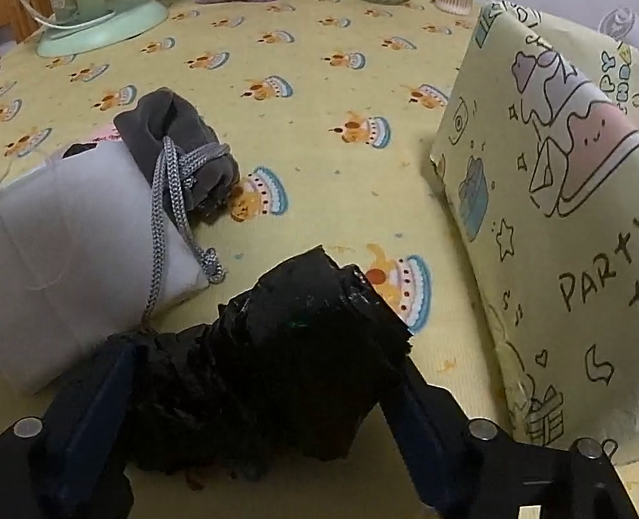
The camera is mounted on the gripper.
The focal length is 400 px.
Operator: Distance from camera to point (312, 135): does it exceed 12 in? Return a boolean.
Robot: False
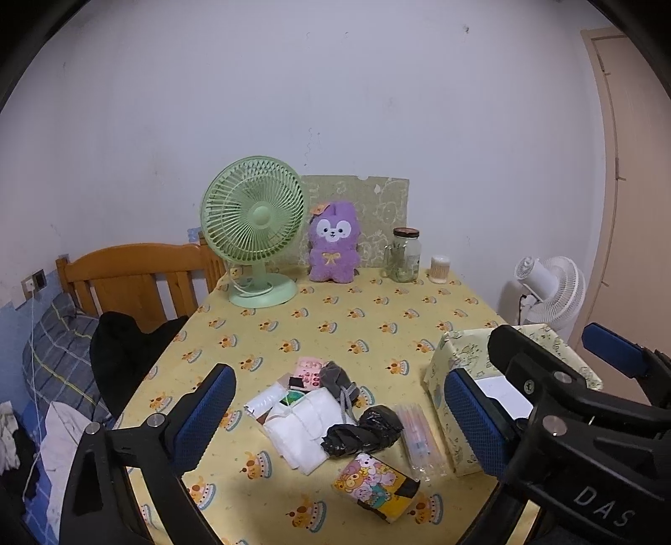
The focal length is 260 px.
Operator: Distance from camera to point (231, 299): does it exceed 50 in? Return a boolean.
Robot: False
